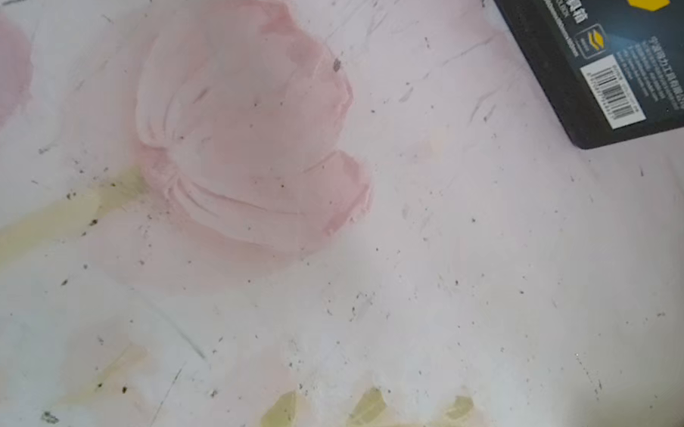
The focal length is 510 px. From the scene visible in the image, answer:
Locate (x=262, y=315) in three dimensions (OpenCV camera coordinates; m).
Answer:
(-0.032, 0.038, 0.202)

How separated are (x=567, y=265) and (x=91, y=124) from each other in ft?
0.92

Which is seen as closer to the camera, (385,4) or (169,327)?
(169,327)

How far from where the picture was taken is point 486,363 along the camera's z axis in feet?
0.89

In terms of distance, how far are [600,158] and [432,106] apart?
162 millimetres

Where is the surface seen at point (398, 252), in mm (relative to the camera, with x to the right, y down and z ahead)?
(26, 17, 248)

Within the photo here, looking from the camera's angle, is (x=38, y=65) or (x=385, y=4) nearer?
(x=38, y=65)

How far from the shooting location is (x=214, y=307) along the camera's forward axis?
19.1 centimetres

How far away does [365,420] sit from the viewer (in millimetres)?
222

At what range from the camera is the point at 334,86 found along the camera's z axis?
24.2cm

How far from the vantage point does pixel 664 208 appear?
16.29 inches

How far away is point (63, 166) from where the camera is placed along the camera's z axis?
0.17m

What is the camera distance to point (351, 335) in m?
0.22

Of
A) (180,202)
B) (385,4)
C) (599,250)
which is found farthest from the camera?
(599,250)

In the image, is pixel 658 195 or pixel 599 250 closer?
pixel 599 250

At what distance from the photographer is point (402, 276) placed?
0.25 m

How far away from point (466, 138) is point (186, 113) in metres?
0.16

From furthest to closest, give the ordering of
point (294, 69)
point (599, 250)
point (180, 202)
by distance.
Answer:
point (599, 250)
point (294, 69)
point (180, 202)

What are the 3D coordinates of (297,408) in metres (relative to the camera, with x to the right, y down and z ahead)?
(-0.018, 0.074, 0.204)

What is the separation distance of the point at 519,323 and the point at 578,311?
59mm

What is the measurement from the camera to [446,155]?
27.8 centimetres

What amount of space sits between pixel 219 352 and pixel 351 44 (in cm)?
15.1

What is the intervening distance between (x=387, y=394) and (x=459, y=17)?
0.20m
